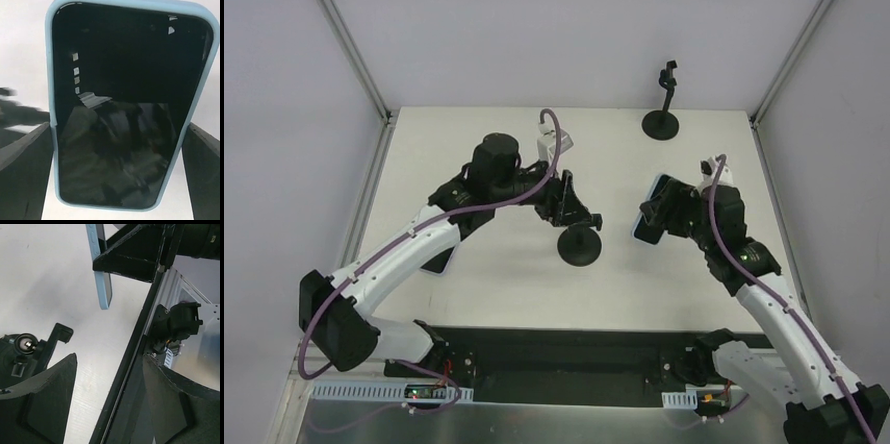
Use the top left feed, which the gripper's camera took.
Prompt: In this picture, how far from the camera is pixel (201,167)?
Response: about 0.110 meters

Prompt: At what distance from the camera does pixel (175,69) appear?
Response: about 0.112 meters

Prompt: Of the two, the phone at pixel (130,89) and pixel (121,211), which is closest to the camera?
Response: the phone at pixel (130,89)

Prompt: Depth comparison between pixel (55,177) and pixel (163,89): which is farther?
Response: pixel (55,177)

